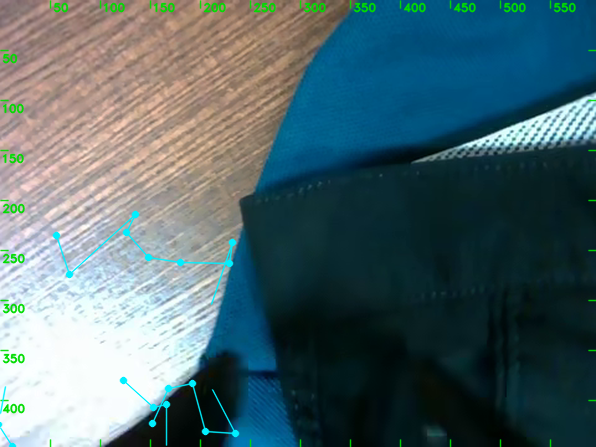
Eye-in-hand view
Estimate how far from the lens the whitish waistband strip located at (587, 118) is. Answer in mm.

94

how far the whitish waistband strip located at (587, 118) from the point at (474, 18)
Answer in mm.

38

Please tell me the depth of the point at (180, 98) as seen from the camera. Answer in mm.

124

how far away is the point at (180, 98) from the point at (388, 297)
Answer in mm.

84

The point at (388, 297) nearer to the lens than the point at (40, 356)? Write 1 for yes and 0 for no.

1

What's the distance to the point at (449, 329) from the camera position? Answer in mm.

99

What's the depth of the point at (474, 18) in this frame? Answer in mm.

99

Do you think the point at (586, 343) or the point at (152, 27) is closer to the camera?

point at (586, 343)

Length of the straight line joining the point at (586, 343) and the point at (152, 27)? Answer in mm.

149

